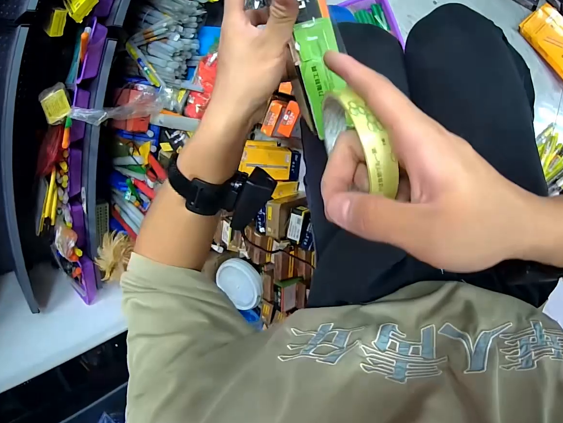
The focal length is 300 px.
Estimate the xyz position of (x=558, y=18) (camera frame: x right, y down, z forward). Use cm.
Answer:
(77.2, -53.7, 41.9)

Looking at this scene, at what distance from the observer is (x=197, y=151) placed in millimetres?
257

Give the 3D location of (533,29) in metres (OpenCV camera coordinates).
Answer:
(0.693, -0.499, 0.485)

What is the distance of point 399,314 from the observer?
0.988 feet

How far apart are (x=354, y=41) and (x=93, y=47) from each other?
76.6cm

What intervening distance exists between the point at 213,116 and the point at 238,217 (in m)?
0.116

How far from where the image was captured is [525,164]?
0.252 metres

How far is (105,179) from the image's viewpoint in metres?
1.118

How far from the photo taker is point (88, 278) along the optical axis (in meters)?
0.903

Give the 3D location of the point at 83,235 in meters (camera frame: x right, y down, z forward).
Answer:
(-0.698, 0.098, 0.875)

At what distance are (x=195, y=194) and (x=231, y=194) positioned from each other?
1.62 inches

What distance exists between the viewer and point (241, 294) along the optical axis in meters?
0.976

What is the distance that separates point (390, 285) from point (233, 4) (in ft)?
1.150

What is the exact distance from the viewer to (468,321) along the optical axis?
244 millimetres

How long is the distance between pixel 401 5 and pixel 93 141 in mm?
1039

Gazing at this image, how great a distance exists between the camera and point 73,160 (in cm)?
78.7

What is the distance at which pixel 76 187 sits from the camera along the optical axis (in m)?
0.846
